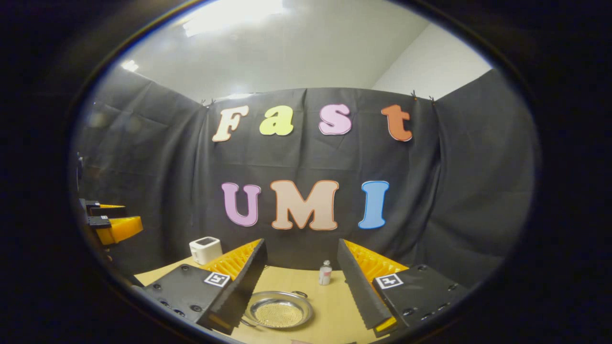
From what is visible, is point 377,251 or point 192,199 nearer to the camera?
point 377,251

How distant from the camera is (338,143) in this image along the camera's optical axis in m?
0.825

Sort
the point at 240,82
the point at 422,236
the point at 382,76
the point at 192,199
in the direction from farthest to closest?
the point at 240,82 > the point at 382,76 > the point at 192,199 > the point at 422,236

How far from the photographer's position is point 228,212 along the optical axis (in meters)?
0.851

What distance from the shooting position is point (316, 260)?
0.785 m

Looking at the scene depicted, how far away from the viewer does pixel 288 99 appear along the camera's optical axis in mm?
913

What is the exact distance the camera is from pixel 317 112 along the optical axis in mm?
868

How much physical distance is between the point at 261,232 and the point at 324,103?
985 mm

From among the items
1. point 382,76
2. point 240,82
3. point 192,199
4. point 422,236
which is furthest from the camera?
point 240,82

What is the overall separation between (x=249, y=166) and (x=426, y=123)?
1208 mm

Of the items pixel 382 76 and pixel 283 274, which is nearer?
pixel 283 274

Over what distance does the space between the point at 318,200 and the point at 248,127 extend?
68.5cm

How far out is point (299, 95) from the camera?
90.5cm

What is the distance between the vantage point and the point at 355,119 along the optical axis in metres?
0.824

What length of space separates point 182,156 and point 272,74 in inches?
71.91

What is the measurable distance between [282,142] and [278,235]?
0.622 metres

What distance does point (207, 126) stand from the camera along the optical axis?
0.906 meters

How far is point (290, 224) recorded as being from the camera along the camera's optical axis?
0.815 metres

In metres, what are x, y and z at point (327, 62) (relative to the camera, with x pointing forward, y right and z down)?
(1.504, 0.283, -1.708)

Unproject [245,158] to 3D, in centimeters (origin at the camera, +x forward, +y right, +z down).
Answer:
(89.7, -38.3, -11.8)

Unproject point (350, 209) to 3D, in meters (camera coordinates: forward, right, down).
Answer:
(0.789, 0.236, 0.208)

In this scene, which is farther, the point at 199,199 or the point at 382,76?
the point at 382,76

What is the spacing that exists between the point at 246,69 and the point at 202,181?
1906 mm
